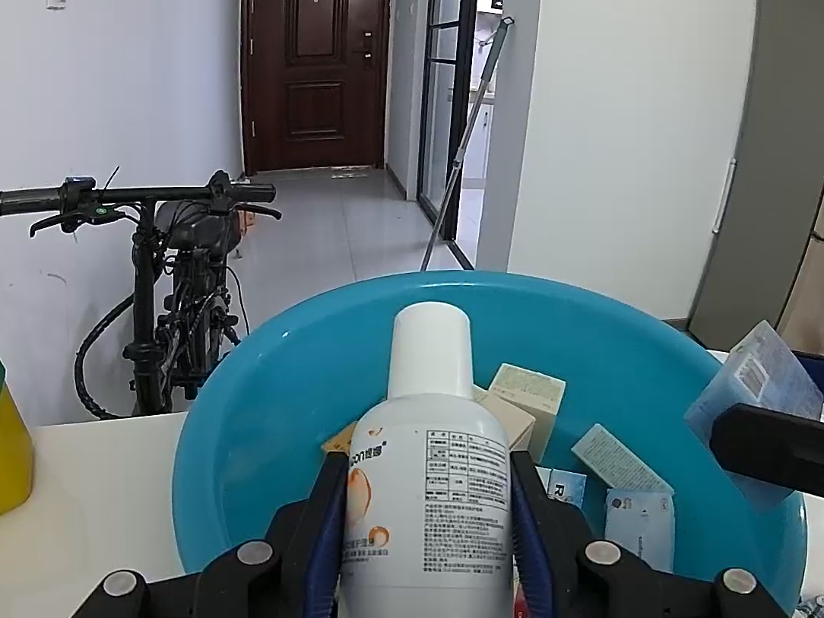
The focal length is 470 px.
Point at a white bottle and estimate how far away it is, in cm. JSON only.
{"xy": [426, 568], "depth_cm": 8.3}
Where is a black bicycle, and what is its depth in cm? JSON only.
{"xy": [177, 222], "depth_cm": 63.1}
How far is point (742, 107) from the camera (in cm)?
133.3
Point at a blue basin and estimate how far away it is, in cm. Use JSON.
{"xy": [308, 373], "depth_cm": 30.7}
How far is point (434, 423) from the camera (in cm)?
10.1
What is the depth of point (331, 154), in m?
3.753
